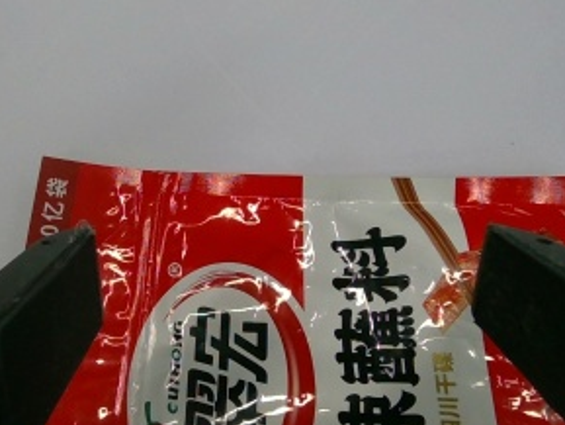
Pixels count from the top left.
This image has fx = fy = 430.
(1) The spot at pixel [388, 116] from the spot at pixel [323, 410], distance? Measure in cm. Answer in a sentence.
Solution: The distance separating the spot at pixel [388, 116] and the spot at pixel [323, 410] is roughly 12.8cm.
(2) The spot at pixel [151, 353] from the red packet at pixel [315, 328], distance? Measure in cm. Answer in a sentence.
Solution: The distance separating the spot at pixel [151, 353] and the red packet at pixel [315, 328] is roughly 5.8cm.
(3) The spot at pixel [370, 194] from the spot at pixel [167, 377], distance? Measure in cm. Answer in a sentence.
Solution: The distance separating the spot at pixel [370, 194] and the spot at pixel [167, 377] is roughly 10.1cm.
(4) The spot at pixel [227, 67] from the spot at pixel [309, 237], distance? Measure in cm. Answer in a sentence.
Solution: The distance separating the spot at pixel [227, 67] and the spot at pixel [309, 237] is roughly 10.0cm.
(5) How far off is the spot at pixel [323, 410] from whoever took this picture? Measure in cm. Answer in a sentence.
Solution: The spot at pixel [323, 410] is at a depth of 14.0cm.
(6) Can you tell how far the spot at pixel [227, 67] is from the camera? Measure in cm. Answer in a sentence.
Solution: Measured from the camera, the spot at pixel [227, 67] is 20.9cm away.
